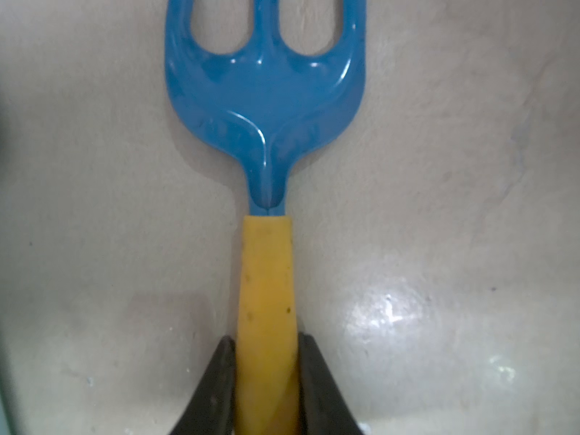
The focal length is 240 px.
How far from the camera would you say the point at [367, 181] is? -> It's about 3.5 inches away.
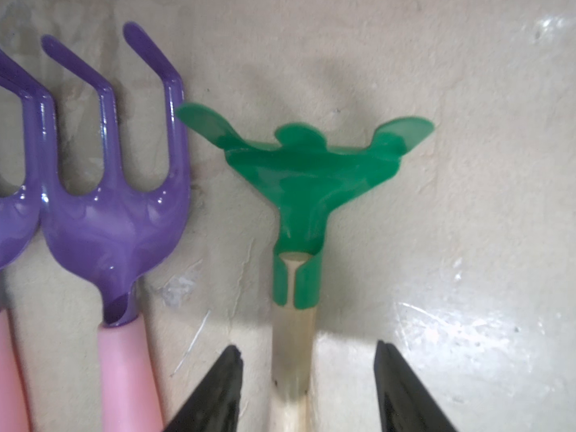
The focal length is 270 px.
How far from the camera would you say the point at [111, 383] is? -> It's about 4.9 inches away.
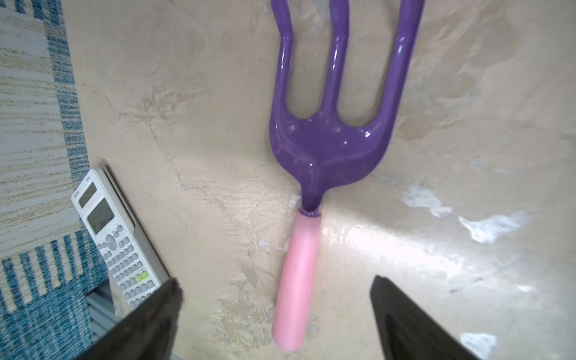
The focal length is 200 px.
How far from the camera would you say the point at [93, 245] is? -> It's about 12.5 inches away.
